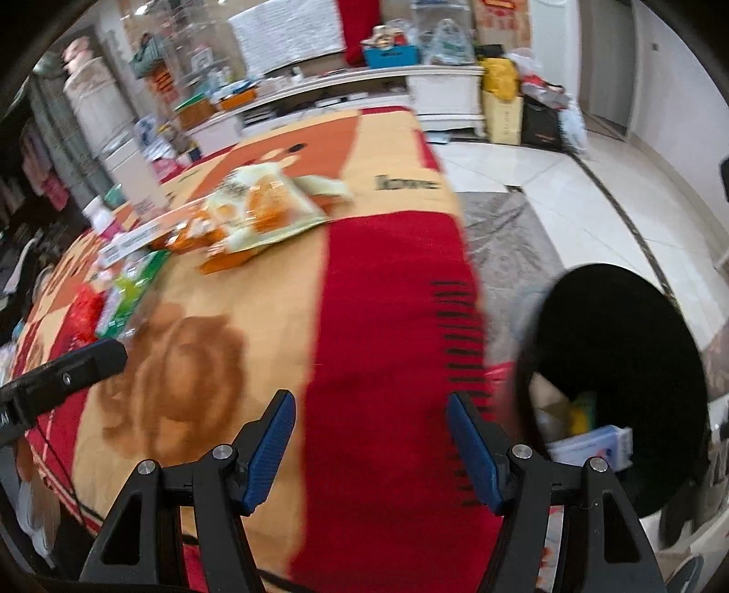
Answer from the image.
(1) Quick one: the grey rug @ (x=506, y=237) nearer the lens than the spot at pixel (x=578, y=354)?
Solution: No
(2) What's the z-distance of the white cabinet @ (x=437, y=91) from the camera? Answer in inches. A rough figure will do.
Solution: About 45 inches
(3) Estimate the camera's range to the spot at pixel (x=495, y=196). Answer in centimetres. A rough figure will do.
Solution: About 100 centimetres
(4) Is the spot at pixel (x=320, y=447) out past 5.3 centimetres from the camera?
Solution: Yes
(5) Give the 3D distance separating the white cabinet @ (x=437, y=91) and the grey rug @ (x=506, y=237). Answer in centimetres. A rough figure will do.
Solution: About 106 centimetres
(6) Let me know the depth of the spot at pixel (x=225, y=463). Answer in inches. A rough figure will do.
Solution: About 3 inches
